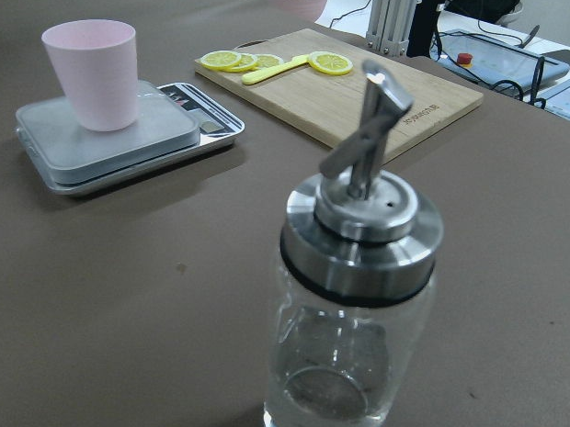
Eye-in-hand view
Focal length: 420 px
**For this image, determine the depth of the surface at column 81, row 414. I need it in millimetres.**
That's 244 millimetres.

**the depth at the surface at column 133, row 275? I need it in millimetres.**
323 millimetres or so.

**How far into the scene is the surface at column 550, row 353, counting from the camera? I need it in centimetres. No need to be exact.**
It's 29 centimetres away.

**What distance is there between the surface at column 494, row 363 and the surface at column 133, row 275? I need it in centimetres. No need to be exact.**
Around 26 centimetres, point to point.

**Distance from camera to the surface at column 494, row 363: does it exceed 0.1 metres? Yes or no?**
yes

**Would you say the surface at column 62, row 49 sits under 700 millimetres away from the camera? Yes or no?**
yes

